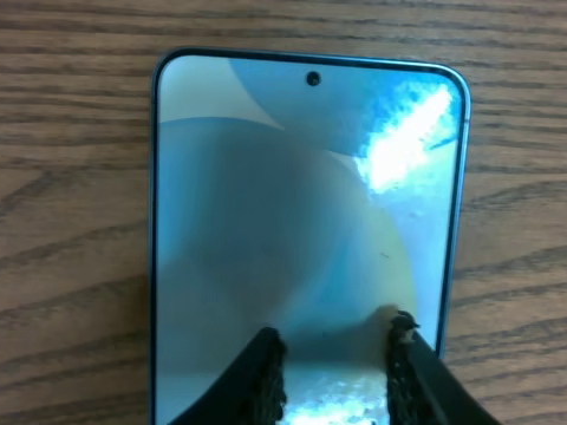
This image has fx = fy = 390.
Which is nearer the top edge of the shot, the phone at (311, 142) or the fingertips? the phone at (311, 142)
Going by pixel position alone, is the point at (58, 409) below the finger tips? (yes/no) yes
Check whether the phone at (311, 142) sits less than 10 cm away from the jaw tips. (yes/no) yes
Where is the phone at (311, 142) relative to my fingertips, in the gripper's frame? 0.2 cm left, 4.7 cm up, 1.8 cm forward
